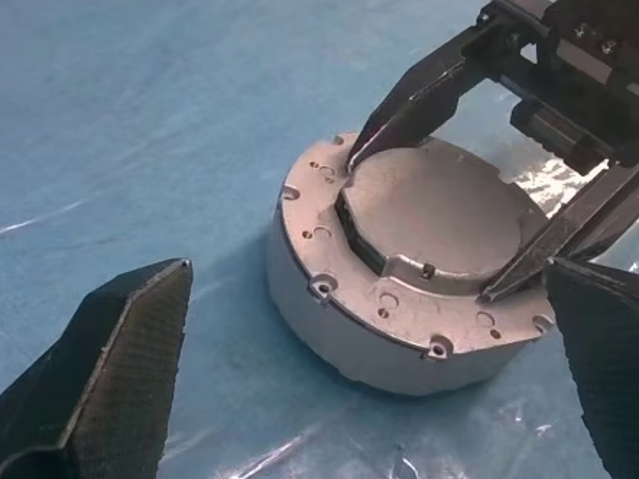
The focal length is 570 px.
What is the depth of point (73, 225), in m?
0.190
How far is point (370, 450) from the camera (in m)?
0.156
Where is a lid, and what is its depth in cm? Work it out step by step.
Position in the image: (437, 214)
Opposite edges: (373, 157), (493, 274)
Size in pixels = √((493 − 373)² + (274 − 157)²) = 168 px
Real size ≈ 5.5 cm
Distance = focal length × real size / size in pixels = 570 × 5.5 / 168 = 18.7 cm
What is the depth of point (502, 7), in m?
0.195
